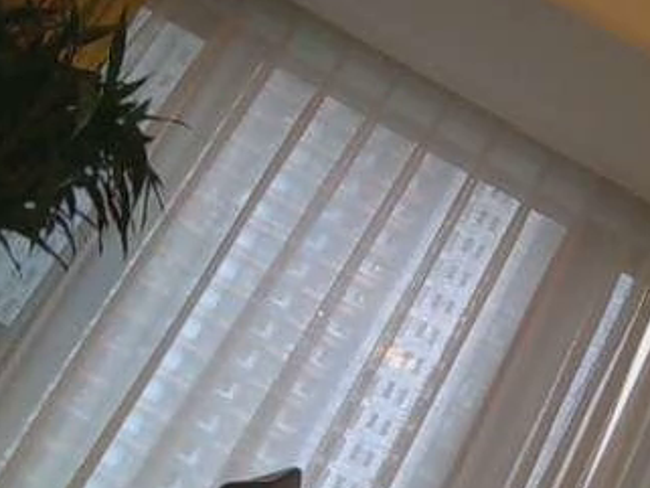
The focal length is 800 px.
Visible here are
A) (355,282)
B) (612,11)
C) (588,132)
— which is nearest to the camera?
(612,11)

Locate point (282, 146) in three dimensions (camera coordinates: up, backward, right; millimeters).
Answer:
(302, -2559, -125)

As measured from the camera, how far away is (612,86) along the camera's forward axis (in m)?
1.88

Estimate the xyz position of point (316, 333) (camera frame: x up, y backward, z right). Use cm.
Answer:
(-26.8, -240.7, -2.1)

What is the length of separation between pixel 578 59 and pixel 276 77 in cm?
106.6

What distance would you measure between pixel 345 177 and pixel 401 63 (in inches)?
17.12

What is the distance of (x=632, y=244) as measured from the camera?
2502mm

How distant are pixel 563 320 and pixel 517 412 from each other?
329 mm

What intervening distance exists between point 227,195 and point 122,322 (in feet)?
1.61

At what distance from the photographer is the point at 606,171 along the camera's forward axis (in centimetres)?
225.6

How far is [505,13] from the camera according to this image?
1877 mm

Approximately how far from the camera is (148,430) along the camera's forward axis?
232.8 centimetres

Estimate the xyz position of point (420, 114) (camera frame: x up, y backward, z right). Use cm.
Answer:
(41.9, -259.0, 31.1)

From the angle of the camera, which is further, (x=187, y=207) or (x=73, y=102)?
(x=187, y=207)

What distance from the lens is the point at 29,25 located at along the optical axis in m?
1.79

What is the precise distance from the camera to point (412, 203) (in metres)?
2.52

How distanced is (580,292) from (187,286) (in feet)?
3.99

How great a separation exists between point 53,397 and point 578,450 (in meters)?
1.55

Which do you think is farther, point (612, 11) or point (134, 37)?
point (134, 37)

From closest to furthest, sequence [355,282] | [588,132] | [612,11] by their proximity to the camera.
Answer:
[612,11], [588,132], [355,282]

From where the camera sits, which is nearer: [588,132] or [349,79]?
[588,132]

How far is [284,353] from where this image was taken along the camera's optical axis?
239.0 cm

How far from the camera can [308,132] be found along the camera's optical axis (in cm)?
257.1
